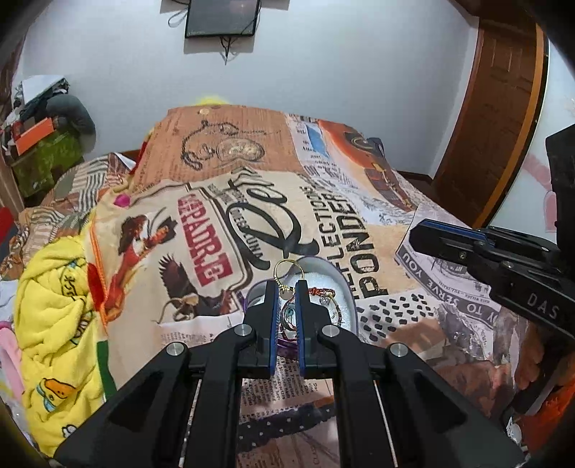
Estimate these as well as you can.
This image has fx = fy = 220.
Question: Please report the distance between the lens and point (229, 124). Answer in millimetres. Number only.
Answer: 604

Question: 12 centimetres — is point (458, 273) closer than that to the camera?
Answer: No

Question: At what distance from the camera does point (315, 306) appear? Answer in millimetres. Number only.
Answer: 100

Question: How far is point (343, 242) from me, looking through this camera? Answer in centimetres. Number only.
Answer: 28.1

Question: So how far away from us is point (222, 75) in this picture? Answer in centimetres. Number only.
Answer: 104.8

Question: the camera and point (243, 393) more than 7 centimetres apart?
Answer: Yes

